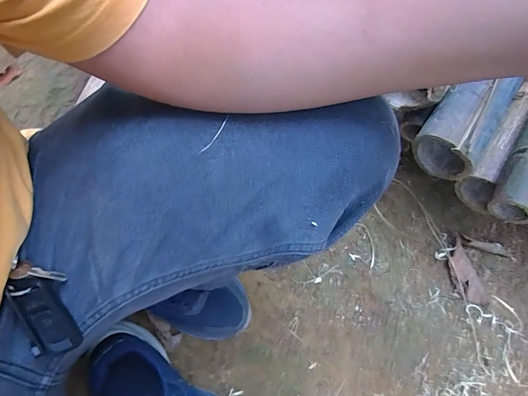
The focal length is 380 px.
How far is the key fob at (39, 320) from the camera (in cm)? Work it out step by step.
Edges: (24, 276), (62, 354)
Physical size: about 7.3 cm
Size in pixels = sqrt((62 - 24)^2 + (354 - 276)^2) = 87 px
Distance from the camera = focal length * physical size / size in pixels = 380 * 7.3 / 87 = 31.9 cm
